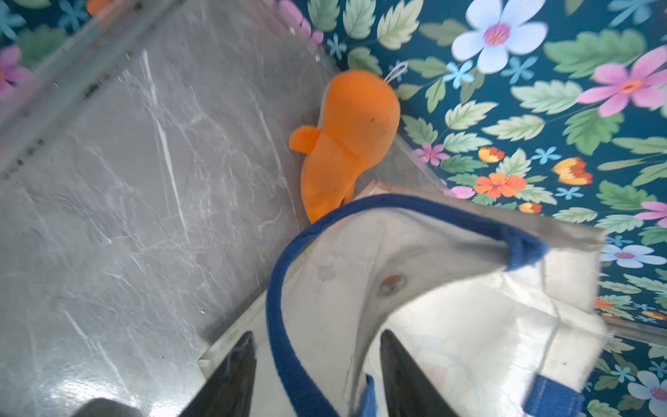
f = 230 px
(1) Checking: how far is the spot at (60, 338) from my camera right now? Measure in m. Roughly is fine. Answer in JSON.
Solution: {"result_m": 0.21}
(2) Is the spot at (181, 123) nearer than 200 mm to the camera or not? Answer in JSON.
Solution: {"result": false}
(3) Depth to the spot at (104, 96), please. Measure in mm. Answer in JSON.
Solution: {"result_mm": 239}
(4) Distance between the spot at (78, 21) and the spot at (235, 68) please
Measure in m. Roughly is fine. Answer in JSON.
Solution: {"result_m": 0.15}
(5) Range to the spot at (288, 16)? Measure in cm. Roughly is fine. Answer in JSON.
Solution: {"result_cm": 34}
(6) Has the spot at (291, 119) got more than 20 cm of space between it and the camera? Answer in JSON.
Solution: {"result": true}
